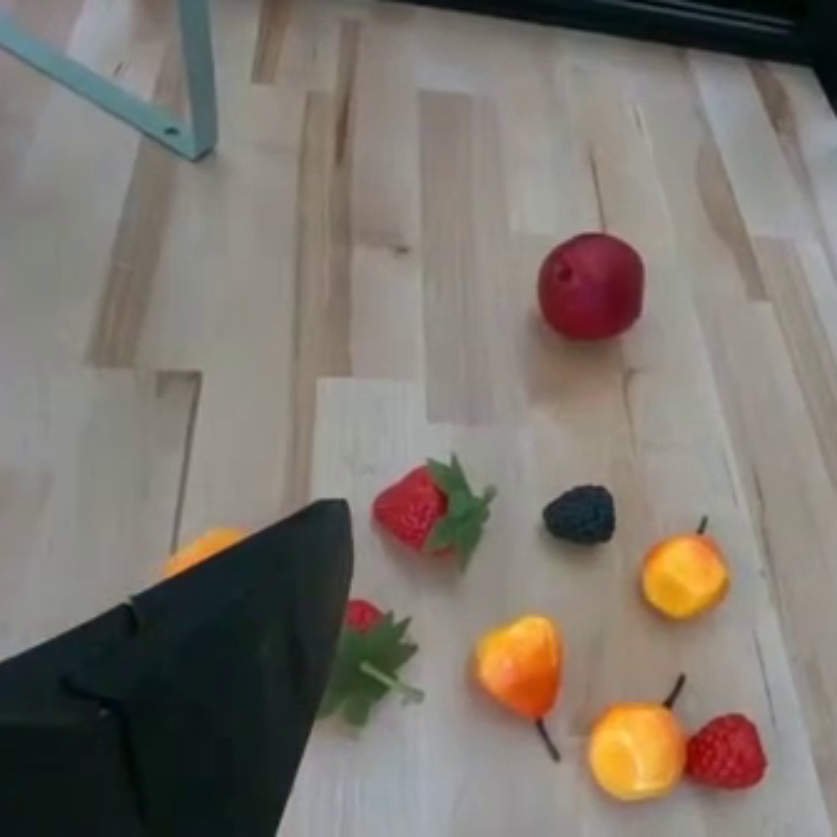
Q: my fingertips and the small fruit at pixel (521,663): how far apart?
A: 16.0 cm
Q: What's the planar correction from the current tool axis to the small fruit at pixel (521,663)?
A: 1.6 cm to the left, 11.1 cm down
